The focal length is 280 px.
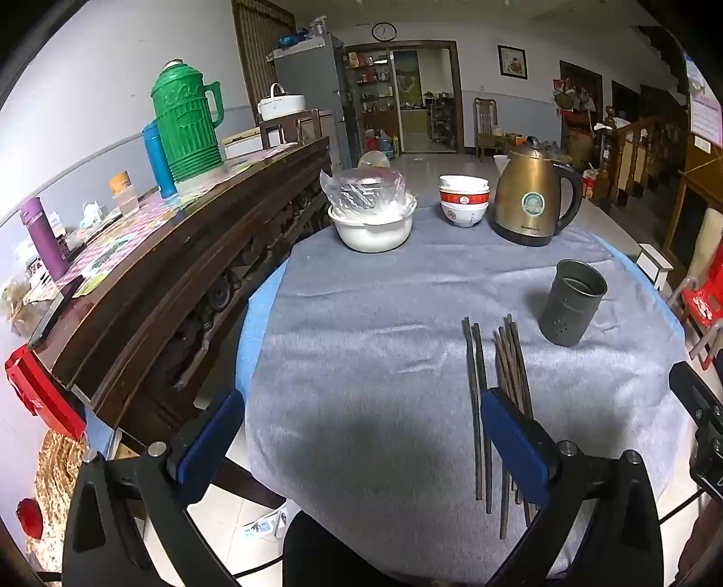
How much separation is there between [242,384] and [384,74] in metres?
4.845

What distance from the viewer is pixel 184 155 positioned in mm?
425

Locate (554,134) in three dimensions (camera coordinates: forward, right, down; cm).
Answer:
(308.9, 325.2, -295.3)

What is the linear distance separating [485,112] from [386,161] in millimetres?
2527

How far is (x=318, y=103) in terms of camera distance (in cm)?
219.5

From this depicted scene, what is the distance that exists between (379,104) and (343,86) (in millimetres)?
1760

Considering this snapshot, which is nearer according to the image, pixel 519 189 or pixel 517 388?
pixel 517 388

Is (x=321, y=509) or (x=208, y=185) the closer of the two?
(x=321, y=509)

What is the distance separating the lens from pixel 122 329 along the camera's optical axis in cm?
23.0

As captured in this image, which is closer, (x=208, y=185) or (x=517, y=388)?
(x=517, y=388)

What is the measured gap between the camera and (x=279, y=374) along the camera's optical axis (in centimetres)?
35.4

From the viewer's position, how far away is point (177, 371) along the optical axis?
0.329m

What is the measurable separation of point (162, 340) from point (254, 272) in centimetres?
26.4

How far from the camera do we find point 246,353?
15.30 inches

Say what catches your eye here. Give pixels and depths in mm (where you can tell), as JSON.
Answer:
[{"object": "white plastic basin", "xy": [373, 226], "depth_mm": 490}, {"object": "red band", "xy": [464, 201]}, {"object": "purple cylindrical flask", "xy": [43, 237]}, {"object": "dark carved wooden sideboard", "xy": [172, 280], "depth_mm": 311}, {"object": "green ribbed plastic thermos jug", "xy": [188, 122], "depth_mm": 387}, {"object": "bronze-coloured electric kettle", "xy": [533, 199], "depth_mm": 447}]

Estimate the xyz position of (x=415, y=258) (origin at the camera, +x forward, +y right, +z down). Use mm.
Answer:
(519, 106, -99)

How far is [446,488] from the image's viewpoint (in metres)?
0.222

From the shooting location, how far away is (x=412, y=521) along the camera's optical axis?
20.2 cm
